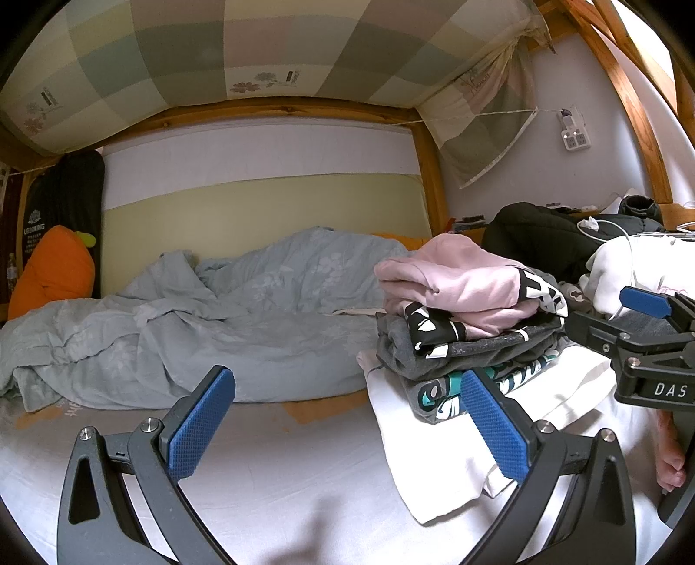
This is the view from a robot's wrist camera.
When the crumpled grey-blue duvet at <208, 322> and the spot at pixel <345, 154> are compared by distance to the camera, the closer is the crumpled grey-blue duvet at <208, 322>.
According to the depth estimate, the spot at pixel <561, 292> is 42.1 centimetres from the camera.
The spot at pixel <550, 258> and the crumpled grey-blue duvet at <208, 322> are 72.8 centimetres apart.
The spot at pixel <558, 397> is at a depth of 14.6 centimetres.
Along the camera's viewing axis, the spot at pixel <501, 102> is 64.6 centimetres out.
